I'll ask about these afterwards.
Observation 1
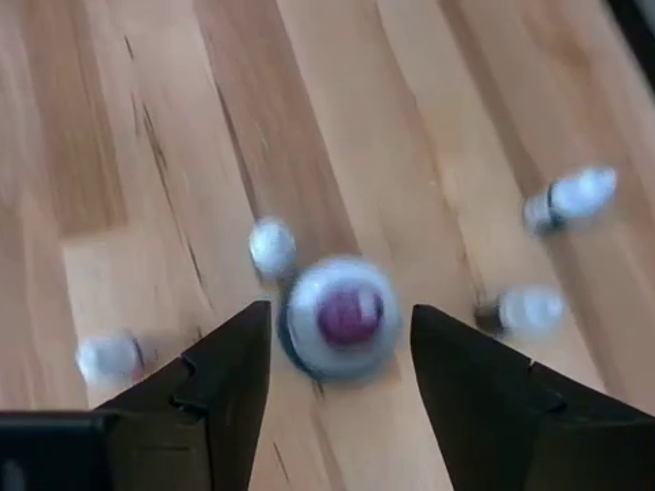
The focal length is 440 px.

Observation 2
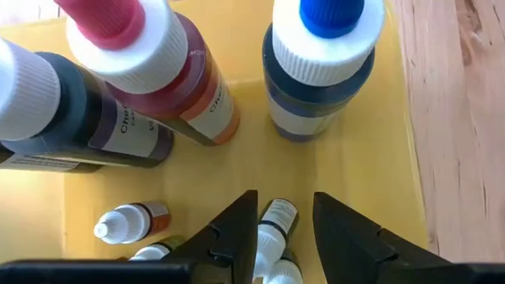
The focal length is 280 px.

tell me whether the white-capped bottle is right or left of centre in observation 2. left
